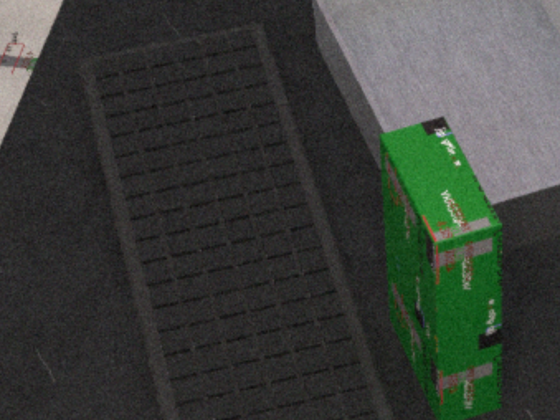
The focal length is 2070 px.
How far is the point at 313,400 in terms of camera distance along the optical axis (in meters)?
1.22

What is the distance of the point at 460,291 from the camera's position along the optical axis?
1128 mm

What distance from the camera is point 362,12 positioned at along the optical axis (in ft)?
4.77

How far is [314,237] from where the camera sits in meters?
1.30

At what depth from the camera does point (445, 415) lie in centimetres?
120.6

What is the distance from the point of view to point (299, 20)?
145.8 centimetres

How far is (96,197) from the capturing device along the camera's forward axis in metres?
1.36

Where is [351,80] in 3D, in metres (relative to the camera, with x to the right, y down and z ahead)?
(0.047, -0.085, 1.364)

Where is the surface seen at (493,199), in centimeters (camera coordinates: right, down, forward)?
(13.1, -0.7, 126.6)

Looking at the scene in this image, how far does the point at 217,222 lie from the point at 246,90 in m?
0.12

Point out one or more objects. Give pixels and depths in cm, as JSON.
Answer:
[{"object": "keyboard", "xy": [246, 315], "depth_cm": 126.4}, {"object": "tray", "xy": [489, 70], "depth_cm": 140.6}, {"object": "box", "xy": [443, 270], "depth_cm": 111.0}]

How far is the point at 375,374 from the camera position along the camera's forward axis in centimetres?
122.6

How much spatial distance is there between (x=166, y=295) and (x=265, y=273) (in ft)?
0.20

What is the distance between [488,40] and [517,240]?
0.619 ft
